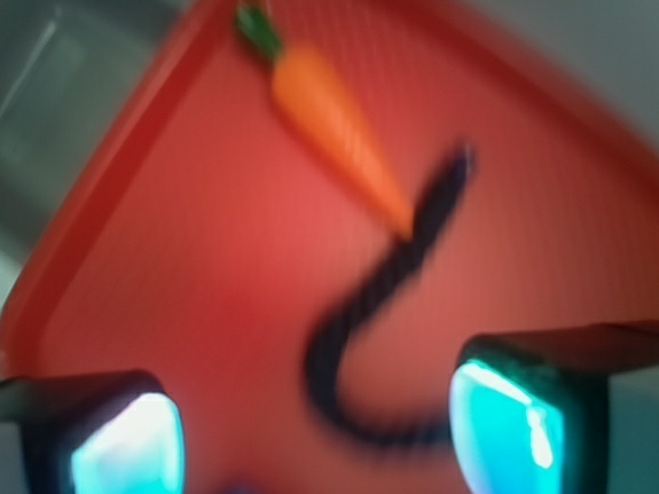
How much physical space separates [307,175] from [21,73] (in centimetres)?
21.3

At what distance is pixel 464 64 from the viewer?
194mm

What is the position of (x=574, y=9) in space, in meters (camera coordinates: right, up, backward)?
(0.141, 0.137, -0.206)

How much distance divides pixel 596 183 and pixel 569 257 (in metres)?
0.042

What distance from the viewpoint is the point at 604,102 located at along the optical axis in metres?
0.204

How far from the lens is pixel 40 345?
178mm

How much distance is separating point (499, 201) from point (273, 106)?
0.124 meters

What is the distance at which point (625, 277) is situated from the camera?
0.636 feet

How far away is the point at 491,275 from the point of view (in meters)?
0.190

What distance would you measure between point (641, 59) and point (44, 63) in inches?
14.55

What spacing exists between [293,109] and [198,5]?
0.073 meters

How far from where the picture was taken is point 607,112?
190 millimetres

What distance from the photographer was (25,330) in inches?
6.75

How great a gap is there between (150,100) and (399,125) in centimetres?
12.1

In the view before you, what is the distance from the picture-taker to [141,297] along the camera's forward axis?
0.595ft

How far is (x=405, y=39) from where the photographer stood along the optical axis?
0.637 ft

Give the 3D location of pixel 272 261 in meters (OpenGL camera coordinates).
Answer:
(-0.028, -0.007, -0.185)

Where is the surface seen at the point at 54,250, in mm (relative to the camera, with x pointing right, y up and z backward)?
(-129, -1, -168)
